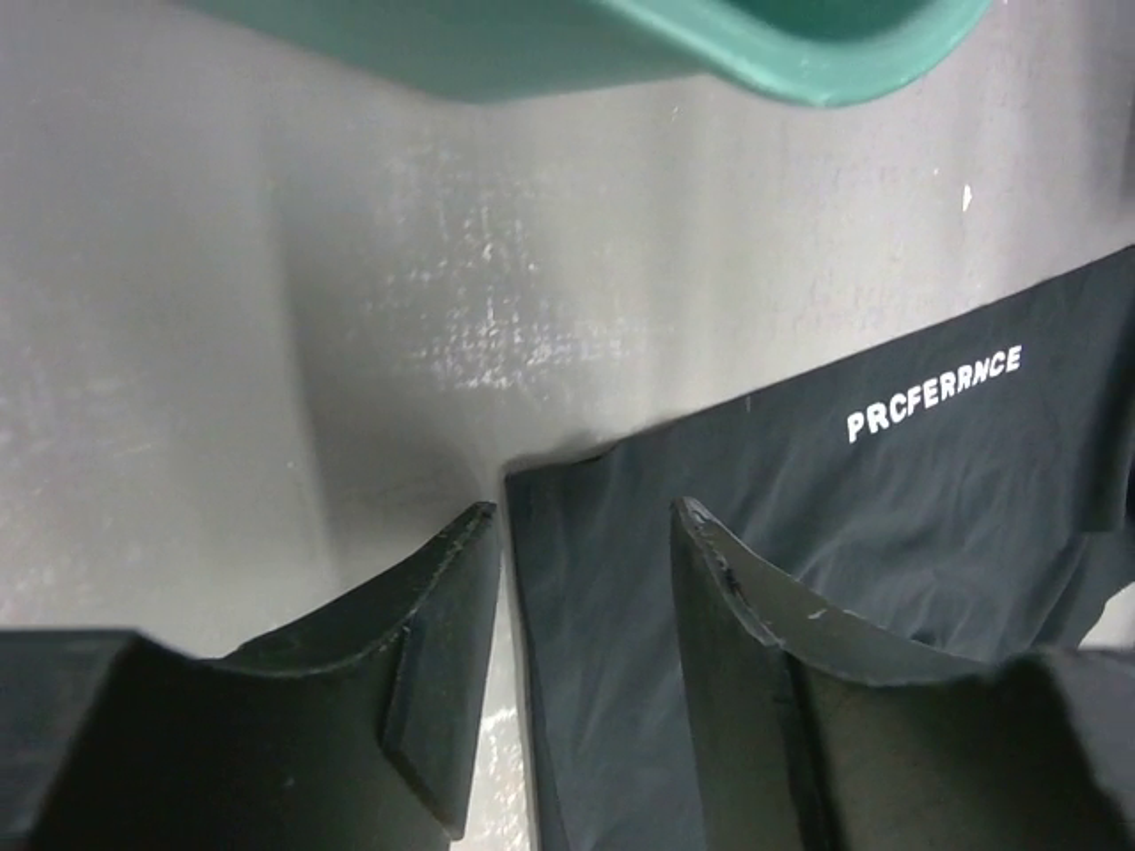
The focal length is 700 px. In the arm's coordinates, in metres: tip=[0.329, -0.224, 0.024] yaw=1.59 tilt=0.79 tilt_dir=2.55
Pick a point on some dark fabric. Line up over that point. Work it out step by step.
Dark fabric: pixel (967, 523)
Going straight down, the gripper lands at: (556, 499)
Error right in the picture ≈ 0.163 m
Error up in the picture ≈ -0.040 m
Picture right, in the arm's axes = (cos(yaw), sin(yaw)) = (cos(1.59), sin(1.59)) = (-0.019, 1.000)
Picture up, in the arm's axes = (-sin(yaw), cos(yaw)) = (-1.000, -0.019)
Move = error right × picture right + error up × picture up = 0.163 × (-0.019, 1.000) + (-0.040) × (-1.000, -0.019) = (0.037, 0.164) m
Goal = tip + move = (0.329, -0.224) + (0.037, 0.164) = (0.366, -0.060) m
Distance to move = √(0.037² + 0.164²) = 0.168 m
Lined up already (within 0.02 m)? 0.168 ≥ 0.02, so no
